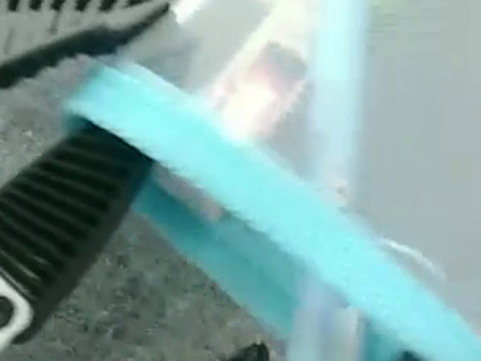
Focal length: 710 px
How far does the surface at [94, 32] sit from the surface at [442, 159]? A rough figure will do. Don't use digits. four inches
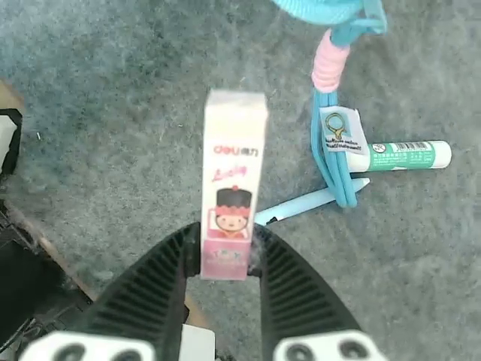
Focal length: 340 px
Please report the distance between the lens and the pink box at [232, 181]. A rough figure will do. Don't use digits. four inches
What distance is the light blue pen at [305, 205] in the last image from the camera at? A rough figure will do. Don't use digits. ten inches
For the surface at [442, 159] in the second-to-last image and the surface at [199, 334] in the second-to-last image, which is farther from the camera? the surface at [199, 334] in the second-to-last image
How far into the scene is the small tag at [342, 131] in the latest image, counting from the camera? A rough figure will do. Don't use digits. nine inches
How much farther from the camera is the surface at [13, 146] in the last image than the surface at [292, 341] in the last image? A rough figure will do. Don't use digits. six inches
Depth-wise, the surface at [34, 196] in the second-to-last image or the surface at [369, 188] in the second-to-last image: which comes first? the surface at [34, 196] in the second-to-last image
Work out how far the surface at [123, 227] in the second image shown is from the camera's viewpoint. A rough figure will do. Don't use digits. ten inches
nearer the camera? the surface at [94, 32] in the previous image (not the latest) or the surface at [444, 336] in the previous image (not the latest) the surface at [444, 336] in the previous image (not the latest)
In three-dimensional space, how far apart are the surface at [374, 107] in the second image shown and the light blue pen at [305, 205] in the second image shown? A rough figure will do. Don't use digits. three inches
